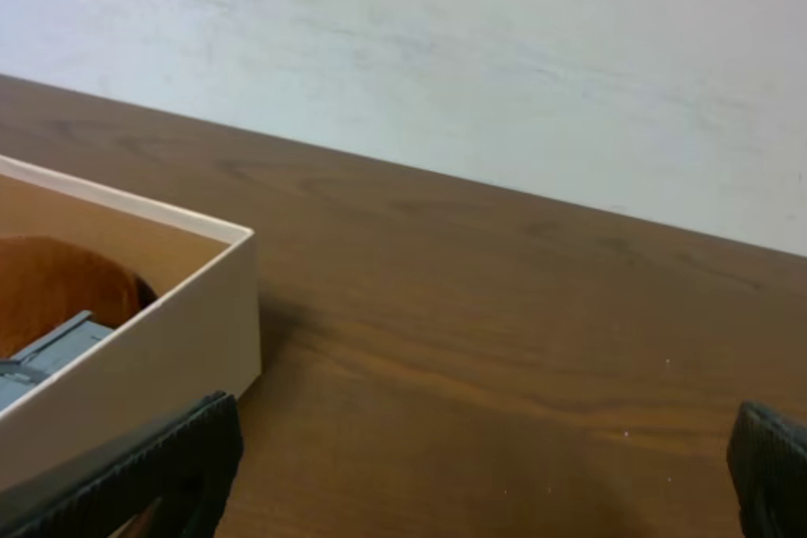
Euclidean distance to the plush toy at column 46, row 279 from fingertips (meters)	0.253
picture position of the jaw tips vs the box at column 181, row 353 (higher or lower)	lower
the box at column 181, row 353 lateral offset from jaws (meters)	left 0.132
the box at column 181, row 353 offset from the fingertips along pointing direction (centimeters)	11.5
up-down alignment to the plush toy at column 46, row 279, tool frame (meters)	down 0.042
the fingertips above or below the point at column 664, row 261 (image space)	below
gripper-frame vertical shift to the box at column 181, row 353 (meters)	down 0.065
